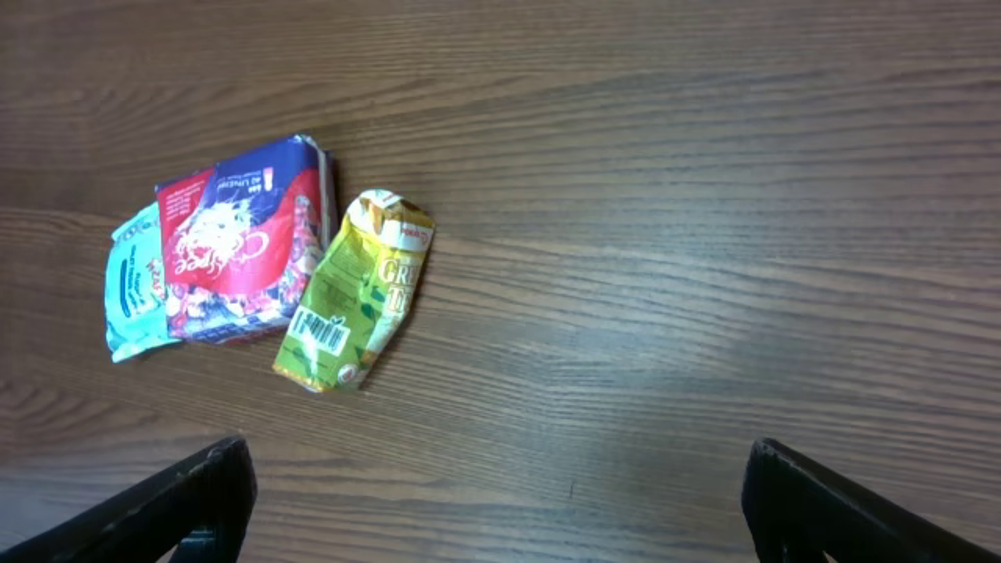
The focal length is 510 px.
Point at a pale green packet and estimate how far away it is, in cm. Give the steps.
Position in the image: (360, 291)
Endpoints: (309, 389), (408, 202)
Span in pixels = √((408 − 309)² + (389 − 202)²) = 212 px
Real span ≈ 13.3 cm
Depth = focal length × real span / span in pixels = 510 × 13.3 / 212 = 32.0 cm
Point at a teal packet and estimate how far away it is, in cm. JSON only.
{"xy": [133, 280], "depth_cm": 38.9}
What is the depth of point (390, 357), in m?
0.358
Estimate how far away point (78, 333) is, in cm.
44.6
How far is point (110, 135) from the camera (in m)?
0.473
